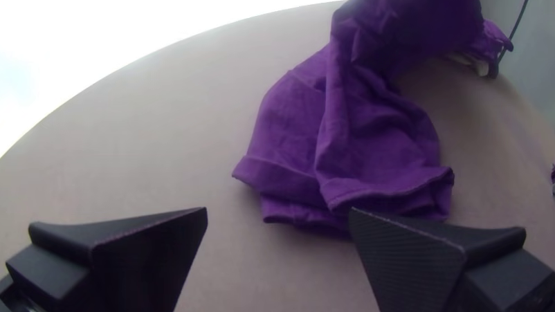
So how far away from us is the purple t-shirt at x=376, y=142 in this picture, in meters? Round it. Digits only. 0.20
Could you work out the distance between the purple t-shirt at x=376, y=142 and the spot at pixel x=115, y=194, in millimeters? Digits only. 256
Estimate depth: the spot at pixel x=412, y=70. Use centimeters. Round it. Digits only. 33
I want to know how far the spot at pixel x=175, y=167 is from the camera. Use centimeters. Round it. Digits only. 22
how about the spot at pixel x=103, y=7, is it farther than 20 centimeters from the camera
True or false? true
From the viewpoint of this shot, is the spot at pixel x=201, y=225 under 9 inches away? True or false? true
